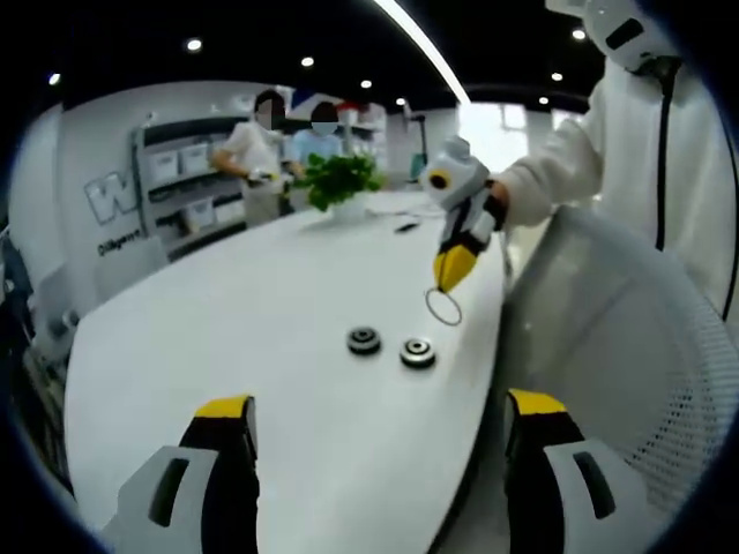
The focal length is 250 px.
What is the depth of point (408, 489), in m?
0.142
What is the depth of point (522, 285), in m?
0.348
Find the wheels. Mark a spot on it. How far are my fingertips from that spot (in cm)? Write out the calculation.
Where the fingertips would meet: pixel (382, 397), depth: about 11.6 cm
Wheels: pixel (364, 339), depth: about 29.7 cm
Ahead = object depth - fingertip depth = 29.7 - 11.6 = 18.1 cm
Right of the fingertips: about -1.7 cm
Down from the fingertips: about 1.2 cm
Total distance = sqrt(ahead^2 + right^2 + down^2) = sqrt(18.1^2 + (-1.7)^2 + 1.2^2) = 18.2 cm
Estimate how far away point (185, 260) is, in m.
0.830
